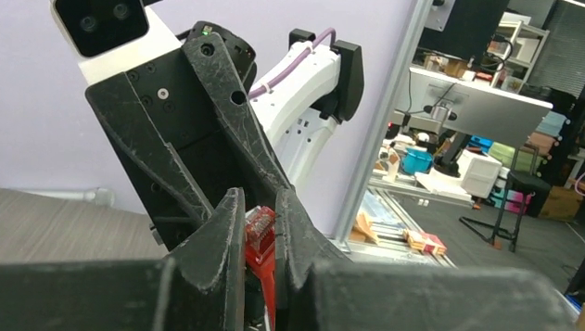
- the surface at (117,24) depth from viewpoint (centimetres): 20.5
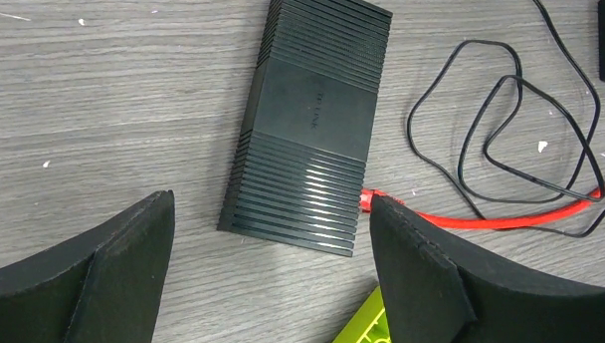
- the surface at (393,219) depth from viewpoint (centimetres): 12.4
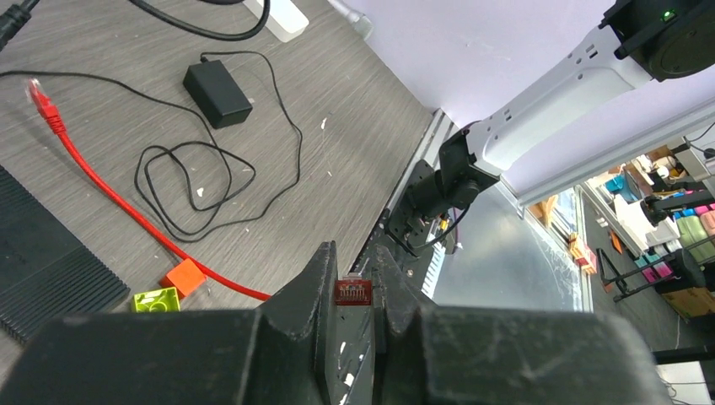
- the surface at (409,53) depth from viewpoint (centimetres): 76.7
